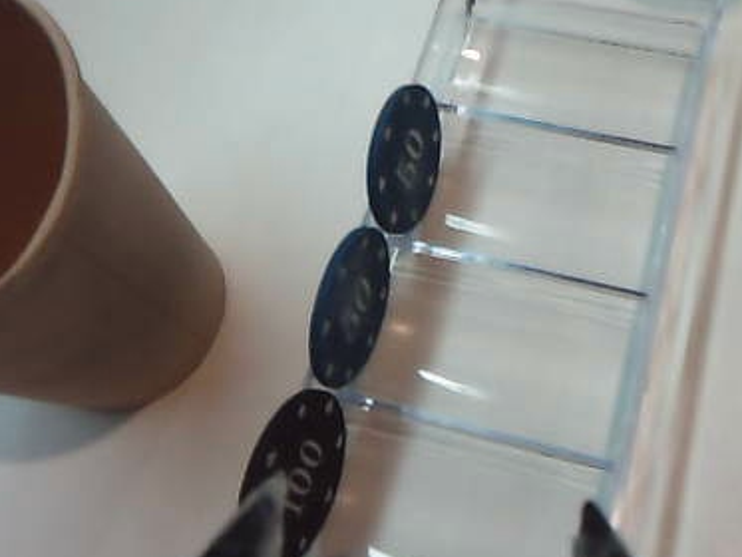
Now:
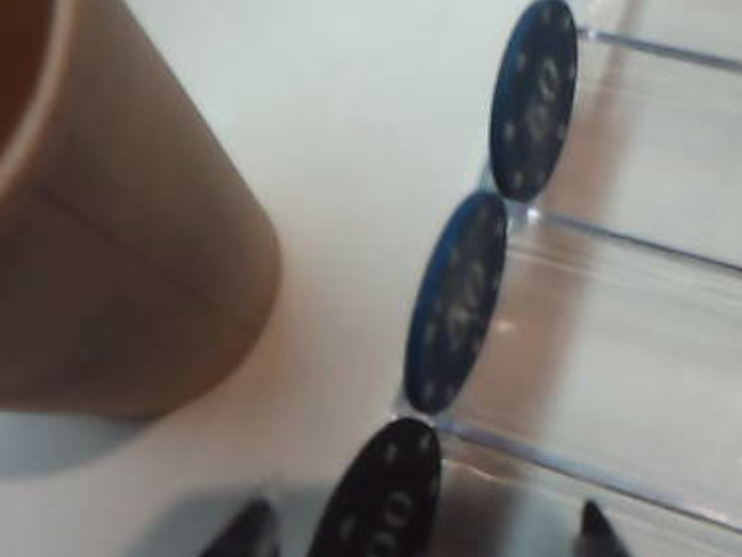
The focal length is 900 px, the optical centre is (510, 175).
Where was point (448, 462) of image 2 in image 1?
[352, 426]
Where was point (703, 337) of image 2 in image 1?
[534, 325]
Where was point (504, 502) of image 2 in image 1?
[394, 452]
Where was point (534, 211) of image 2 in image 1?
[412, 241]
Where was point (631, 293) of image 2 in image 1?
[483, 297]
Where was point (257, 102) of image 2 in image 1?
[202, 169]
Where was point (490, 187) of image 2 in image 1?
[371, 224]
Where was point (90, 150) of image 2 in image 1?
[93, 214]
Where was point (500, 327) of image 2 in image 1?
[389, 328]
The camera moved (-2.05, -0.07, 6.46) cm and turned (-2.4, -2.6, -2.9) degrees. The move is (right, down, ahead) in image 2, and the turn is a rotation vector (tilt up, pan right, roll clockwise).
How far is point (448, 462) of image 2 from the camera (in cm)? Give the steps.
Match in image 1: (352, 426)
Lens distortion: small
Corrected for the turn = (352, 426) rotated by (2.4, 2.6, 2.9) degrees = (384, 377)
Shift in y = 377 - 462 = -85 px
Pixels from centre = 377 - 175 = 202 px
Depth = (focal length * move down - pixels from centre * move ahead) / shift = (900 * (-0.07) - 202 * 6.46) / (-85) = (-63 - 1304.92) / (-85) = -1367.92 / (-85) = 16.1 cm
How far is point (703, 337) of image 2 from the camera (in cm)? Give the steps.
Match in image 1: (534, 325)
Lens distortion: small
Corrected for the turn = (534, 325) rotated by (2.4, 2.6, 2.9) degrees = (568, 289)
Shift in x = 568 - 703 = -135 px
Pixels from centre = 568 - 510 = 58 px
Depth = (focal length * move right - pixels from centre * move ahead) / shift = (900 * (-2.05) - 58 * 6.46) / (-135) = (-1845 - 374.68) / (-135) = -2219.68 / (-135) = 16.4 cm
